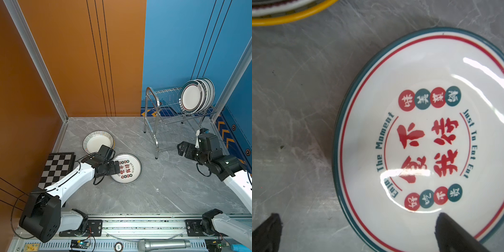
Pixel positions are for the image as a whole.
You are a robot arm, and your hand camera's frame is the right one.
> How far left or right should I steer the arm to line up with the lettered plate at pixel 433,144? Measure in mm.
right by 72 mm
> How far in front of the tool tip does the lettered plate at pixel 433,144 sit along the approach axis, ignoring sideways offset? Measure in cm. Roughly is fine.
7 cm
